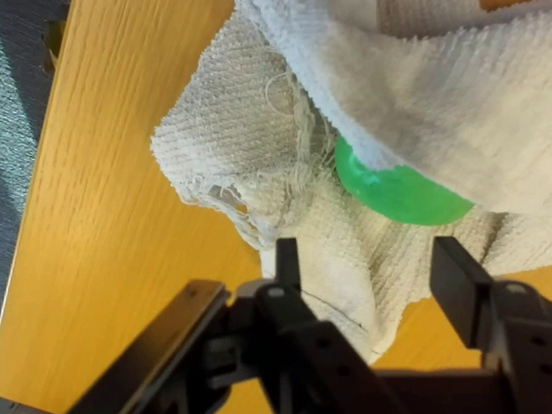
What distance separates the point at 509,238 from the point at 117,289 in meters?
0.26

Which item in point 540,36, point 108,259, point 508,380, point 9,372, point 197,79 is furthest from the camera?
point 9,372

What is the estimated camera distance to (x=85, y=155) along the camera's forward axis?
294mm

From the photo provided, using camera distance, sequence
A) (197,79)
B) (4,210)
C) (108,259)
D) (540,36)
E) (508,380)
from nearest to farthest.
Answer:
(508,380) < (540,36) < (197,79) < (108,259) < (4,210)

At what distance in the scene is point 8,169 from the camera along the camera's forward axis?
114.1cm

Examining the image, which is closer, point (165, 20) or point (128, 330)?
point (165, 20)

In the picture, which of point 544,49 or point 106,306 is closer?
point 544,49

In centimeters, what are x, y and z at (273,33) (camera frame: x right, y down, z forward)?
(-0.1, -7.9, 21.6)

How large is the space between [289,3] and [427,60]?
0.206ft

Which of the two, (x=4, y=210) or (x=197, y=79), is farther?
(x=4, y=210)

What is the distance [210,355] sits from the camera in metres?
0.11

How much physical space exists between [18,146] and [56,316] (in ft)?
2.91

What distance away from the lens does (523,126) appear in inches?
7.91

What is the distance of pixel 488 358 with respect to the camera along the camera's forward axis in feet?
0.39

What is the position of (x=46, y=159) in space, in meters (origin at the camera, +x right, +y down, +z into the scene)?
(-0.142, -0.029, 0.297)

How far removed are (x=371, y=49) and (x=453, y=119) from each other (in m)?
0.04

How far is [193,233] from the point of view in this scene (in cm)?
31.5

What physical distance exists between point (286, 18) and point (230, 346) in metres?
0.15

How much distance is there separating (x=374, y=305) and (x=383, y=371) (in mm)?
187

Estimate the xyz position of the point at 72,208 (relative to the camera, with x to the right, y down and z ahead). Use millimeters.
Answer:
(-134, 1, 313)

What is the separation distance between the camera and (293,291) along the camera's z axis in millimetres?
125

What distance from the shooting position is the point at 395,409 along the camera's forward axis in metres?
0.07

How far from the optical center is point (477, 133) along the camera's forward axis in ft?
0.66
